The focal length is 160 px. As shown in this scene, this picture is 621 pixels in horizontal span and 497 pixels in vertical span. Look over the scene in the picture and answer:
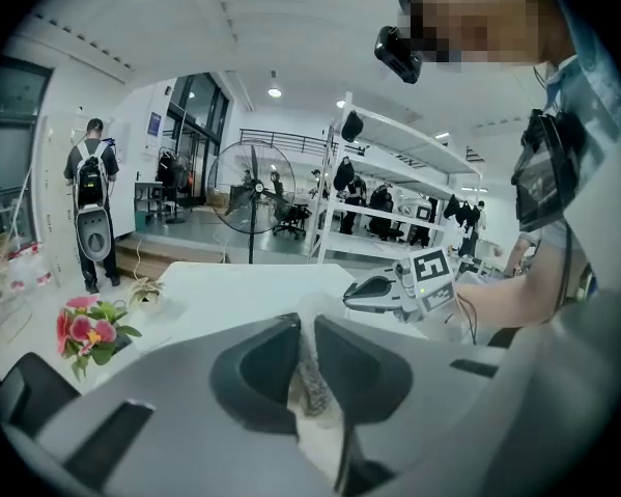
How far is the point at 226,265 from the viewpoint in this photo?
1.793ft

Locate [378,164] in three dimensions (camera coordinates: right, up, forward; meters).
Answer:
(0.589, 0.711, 1.178)

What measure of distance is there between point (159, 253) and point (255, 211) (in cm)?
139.7

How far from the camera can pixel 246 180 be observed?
45.01 inches

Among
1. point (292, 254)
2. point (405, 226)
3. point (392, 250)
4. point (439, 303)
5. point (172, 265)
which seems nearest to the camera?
point (439, 303)

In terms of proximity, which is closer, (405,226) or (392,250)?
(392,250)

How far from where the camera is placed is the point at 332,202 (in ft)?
4.060

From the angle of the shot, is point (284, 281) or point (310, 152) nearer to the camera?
point (284, 281)

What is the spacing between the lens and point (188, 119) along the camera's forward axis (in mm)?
2754

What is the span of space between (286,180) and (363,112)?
90.6cm

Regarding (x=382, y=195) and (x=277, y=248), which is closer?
(x=277, y=248)

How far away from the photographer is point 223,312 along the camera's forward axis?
0.330 m

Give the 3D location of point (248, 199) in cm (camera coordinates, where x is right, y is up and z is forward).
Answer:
(-51.0, 40.0, 119.6)

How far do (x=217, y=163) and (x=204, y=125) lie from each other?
5.124 m

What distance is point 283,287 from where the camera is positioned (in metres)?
0.488

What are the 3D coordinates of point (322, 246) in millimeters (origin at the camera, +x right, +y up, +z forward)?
(108, 18, 1350)

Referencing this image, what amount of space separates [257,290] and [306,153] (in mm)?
7336

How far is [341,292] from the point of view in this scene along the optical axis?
20.66 inches

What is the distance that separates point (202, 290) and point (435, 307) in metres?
0.539

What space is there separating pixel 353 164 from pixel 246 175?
966 mm

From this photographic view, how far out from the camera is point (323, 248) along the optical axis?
1.357 metres

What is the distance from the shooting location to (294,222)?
291.9 centimetres

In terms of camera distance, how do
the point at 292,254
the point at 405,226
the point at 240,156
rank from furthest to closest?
the point at 405,226 → the point at 292,254 → the point at 240,156
